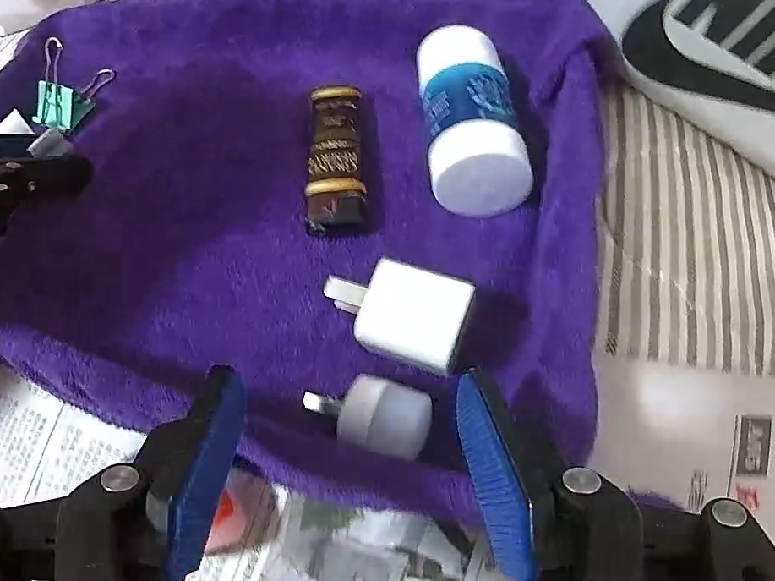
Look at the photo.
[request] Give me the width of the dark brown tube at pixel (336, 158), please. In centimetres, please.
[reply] Just about 2.2 cm.
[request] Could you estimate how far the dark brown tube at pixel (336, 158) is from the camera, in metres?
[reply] Close to 0.204 m.
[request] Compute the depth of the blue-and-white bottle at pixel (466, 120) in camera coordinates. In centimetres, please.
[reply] I'd say 17.2 cm.
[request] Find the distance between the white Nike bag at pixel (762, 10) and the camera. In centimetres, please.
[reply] Depth: 13.5 cm.
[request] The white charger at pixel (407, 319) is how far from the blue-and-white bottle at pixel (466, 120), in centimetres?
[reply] 7.3 cm or so.
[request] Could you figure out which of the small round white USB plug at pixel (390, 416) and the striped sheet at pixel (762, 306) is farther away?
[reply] Probably the striped sheet.
